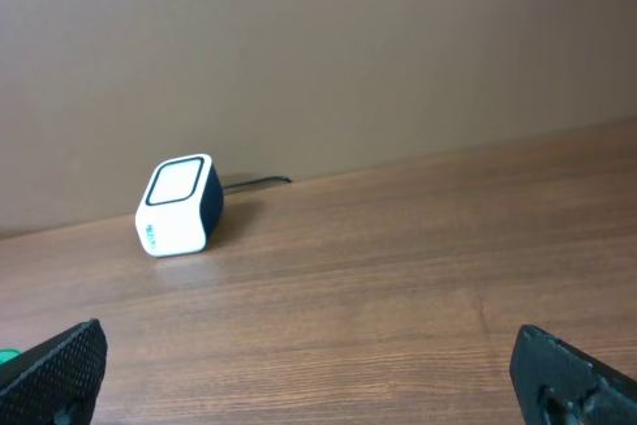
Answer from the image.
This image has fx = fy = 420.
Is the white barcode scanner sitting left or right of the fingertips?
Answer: Left.
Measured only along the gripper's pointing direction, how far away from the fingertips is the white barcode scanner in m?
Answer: 0.382 m.
